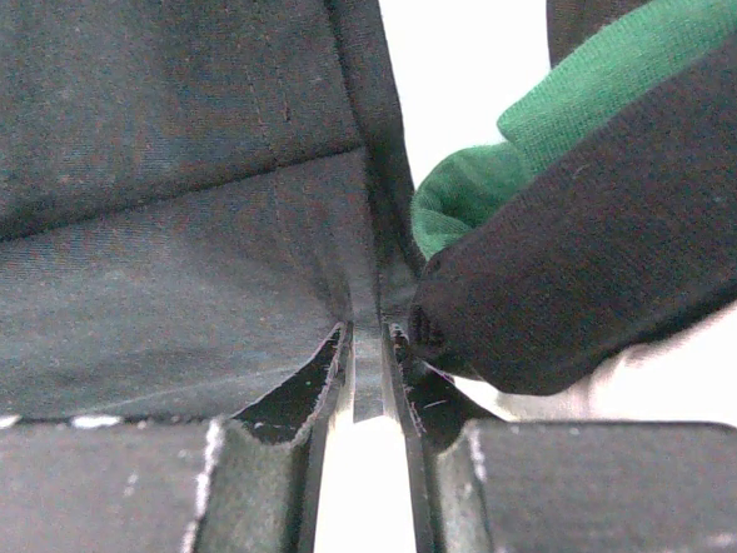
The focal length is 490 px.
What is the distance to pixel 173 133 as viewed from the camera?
0.112 m

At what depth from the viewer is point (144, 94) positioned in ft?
0.352

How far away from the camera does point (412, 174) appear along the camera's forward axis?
133 millimetres

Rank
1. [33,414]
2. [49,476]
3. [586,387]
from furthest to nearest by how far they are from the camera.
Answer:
[33,414] → [586,387] → [49,476]

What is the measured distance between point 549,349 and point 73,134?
0.111 meters

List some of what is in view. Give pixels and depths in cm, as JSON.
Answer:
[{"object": "black shirt", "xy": [167, 220], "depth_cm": 12.0}, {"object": "green shirt", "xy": [528, 134], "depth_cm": 7.9}]

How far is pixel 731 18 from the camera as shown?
66 millimetres

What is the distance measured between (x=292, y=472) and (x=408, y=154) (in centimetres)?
8.7

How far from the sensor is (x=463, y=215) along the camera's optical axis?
12.6 cm

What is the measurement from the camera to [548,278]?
0.063m

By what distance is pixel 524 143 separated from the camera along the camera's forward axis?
7.9cm

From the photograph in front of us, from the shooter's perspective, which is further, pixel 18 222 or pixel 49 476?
pixel 18 222

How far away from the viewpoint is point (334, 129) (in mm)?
114

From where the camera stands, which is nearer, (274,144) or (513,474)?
(513,474)

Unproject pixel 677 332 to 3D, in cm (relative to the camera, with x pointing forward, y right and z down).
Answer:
(6.7, 4.3, 0.8)

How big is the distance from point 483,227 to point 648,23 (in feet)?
0.128

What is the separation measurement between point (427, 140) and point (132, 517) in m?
0.112

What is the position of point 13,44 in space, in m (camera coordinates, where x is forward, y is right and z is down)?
(0.098, -0.072, -0.047)
